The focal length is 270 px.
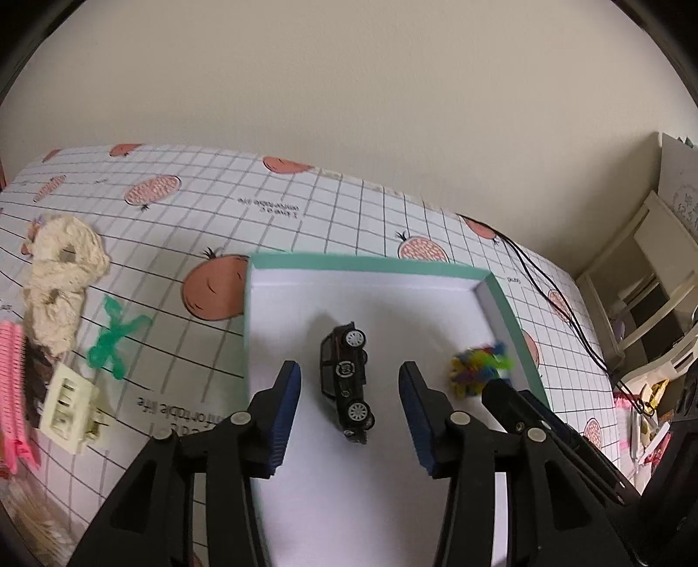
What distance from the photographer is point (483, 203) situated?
0.384 metres

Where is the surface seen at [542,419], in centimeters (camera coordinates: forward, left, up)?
(9.3, -9.2, -5.7)

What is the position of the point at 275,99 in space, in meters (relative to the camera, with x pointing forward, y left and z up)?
(0.285, 0.100, 0.278)

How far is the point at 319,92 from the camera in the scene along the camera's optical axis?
0.281m

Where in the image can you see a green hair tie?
(115, 340)

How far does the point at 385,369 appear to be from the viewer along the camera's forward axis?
0.613ft

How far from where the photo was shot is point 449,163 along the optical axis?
0.344 metres

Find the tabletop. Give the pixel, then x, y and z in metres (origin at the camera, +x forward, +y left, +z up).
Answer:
(306, 218), at (0.261, 0.042, 0.082)

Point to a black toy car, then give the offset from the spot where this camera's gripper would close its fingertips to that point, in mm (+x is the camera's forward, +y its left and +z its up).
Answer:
(347,384), offset (11, 0, -11)

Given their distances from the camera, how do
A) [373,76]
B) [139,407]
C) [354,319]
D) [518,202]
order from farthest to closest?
1. [518,202]
2. [373,76]
3. [354,319]
4. [139,407]

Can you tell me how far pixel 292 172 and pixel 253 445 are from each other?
1.033 feet

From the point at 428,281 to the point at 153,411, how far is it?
24.2cm

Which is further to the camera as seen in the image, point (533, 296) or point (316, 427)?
point (533, 296)

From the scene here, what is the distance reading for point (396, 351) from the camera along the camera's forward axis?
0.198m

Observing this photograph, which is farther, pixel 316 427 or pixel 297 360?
pixel 297 360

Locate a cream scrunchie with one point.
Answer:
(60, 274)

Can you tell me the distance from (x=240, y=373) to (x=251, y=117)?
34.3 cm

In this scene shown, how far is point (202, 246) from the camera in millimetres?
207

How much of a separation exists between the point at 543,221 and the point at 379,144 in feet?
1.085

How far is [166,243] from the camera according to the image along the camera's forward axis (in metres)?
0.198

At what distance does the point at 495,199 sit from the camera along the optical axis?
374 mm

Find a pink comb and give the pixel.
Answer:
(10, 384)

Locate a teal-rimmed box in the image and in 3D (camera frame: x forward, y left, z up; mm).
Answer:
(371, 264), at (213, -19, 28)
